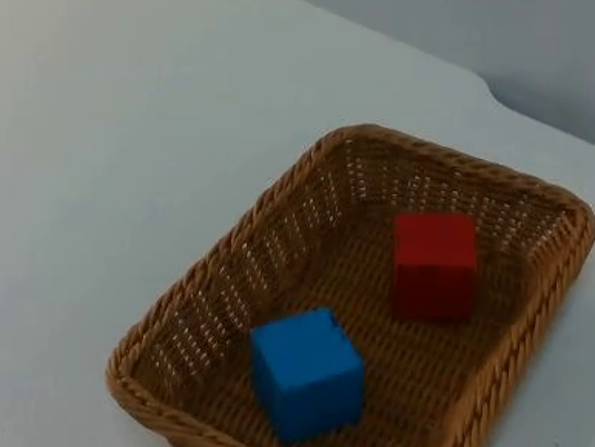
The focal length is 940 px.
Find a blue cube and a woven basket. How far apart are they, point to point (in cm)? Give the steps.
Blue cube: pixel (307, 370), depth ≈ 51.1 cm
Woven basket: pixel (312, 247), depth ≈ 64.8 cm
Offset across the image ≈ 7.3 cm
Depth offset = 64.8 − 51.1 = 13.7 cm
Total distance = √(offset across the image² + depth offset²) = √(7.3² + 13.7²) = 15.5 cm
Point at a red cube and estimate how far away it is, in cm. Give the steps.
Pixel: (435, 275)
Edges: (435, 215), (435, 318)
Span in pixels = 318 − 215 = 103 px
Actual span ≈ 6.6 cm
Depth = focal length × actual span ÷ span in pixels = 940 × 6.6 ÷ 103 = 60.2 cm
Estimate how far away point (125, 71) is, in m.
0.851
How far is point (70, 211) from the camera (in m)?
0.708
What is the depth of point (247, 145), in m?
0.768
